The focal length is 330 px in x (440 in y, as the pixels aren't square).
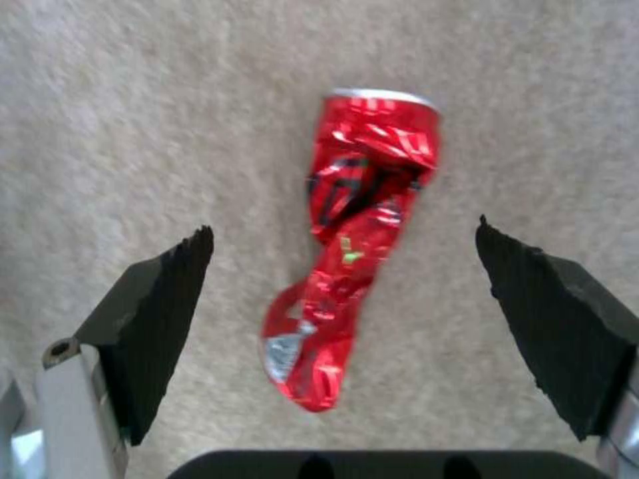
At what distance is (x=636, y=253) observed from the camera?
153 millimetres

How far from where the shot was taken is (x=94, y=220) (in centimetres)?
24.7

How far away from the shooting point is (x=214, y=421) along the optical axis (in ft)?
0.886

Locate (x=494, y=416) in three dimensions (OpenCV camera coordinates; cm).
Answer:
(10.7, 8.0, 19.7)

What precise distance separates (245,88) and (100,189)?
134 millimetres

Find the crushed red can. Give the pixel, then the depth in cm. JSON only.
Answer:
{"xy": [353, 240], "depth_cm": 14.5}

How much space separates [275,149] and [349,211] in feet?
0.210

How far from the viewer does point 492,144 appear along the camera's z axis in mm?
157

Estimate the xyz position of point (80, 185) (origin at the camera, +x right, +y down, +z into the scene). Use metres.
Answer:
(-0.177, -0.032, 0.241)

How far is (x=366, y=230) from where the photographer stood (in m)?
0.144

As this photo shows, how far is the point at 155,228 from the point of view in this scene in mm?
231

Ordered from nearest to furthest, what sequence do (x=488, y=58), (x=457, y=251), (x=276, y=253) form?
(x=488, y=58)
(x=457, y=251)
(x=276, y=253)

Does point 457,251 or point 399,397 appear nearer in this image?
point 457,251

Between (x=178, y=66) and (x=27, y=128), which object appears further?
(x=27, y=128)

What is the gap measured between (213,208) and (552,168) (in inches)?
7.45

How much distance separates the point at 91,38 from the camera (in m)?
0.203

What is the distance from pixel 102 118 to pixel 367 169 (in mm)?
186

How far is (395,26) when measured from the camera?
0.507 ft
